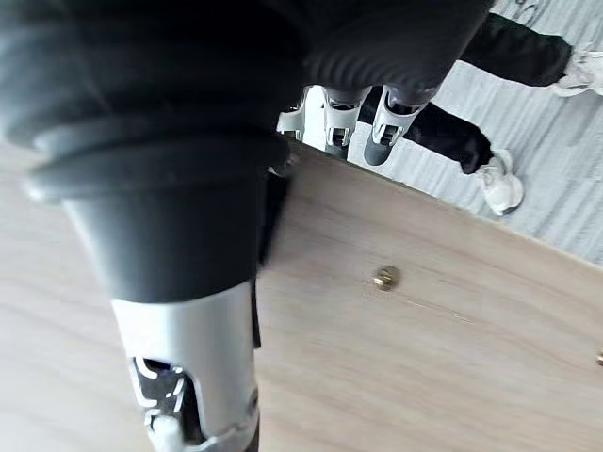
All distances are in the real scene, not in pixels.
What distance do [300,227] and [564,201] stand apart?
1100mm

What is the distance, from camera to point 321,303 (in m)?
0.150

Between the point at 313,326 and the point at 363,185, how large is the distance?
0.079m

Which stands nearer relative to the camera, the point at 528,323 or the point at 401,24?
the point at 401,24

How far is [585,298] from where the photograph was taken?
0.151m

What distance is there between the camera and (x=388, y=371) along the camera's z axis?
0.157m

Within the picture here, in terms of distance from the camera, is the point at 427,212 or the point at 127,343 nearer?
the point at 127,343

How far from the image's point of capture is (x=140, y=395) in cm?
6.8

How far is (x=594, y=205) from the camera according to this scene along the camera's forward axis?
0.790 metres

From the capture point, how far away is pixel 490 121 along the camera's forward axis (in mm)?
1191

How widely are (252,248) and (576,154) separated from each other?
1208mm

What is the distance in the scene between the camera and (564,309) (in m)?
0.152

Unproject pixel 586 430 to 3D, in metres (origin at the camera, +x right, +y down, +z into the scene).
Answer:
(0.183, 0.121, 0.166)

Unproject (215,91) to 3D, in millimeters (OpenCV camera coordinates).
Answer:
(-15, -27, 53)

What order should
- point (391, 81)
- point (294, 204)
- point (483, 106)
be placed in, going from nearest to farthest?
point (391, 81), point (294, 204), point (483, 106)

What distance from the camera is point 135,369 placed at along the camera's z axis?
68mm

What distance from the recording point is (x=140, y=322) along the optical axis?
0.064m

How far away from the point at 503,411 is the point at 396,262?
11.5cm

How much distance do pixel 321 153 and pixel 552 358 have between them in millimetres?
173

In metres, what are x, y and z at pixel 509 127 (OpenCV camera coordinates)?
(0.849, -0.427, 1.102)

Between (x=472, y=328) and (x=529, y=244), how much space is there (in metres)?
0.053

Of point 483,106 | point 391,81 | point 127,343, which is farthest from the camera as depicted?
point 483,106
